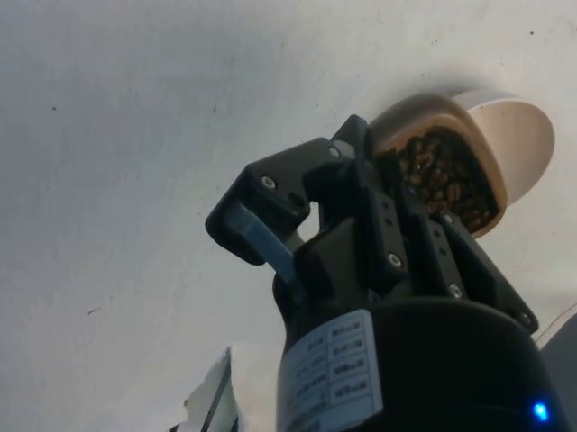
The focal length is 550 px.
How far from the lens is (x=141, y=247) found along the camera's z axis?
0.506m

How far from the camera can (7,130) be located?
41.2 cm

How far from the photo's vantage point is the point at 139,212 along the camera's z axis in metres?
0.481

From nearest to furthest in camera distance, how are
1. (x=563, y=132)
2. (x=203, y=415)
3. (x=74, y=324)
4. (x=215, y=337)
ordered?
(x=563, y=132)
(x=74, y=324)
(x=215, y=337)
(x=203, y=415)

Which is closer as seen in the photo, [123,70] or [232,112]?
[123,70]

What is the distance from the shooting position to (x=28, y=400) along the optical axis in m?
0.618

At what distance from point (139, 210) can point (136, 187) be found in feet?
0.078

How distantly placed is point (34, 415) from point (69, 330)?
15.4 cm

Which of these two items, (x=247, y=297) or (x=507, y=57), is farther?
(x=247, y=297)

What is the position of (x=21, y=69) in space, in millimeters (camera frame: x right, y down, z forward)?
(-187, -109, 384)

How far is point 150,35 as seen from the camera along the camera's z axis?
38.6cm

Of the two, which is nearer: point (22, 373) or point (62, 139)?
point (62, 139)

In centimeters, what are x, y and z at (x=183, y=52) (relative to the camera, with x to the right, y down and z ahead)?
(-7.7, -12.5, 39.7)

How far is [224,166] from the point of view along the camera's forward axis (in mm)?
466

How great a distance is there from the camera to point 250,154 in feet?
1.519

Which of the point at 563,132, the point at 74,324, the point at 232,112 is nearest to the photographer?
the point at 232,112

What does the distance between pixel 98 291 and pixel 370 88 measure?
31.7cm

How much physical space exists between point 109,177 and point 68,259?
0.100 meters

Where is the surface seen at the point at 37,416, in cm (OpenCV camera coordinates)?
(-29.2, 22.0, 63.8)

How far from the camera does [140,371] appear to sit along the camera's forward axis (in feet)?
2.032

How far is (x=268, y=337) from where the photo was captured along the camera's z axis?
0.621 metres

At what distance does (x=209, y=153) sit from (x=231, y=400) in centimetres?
36.3

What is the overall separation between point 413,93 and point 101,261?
0.315m
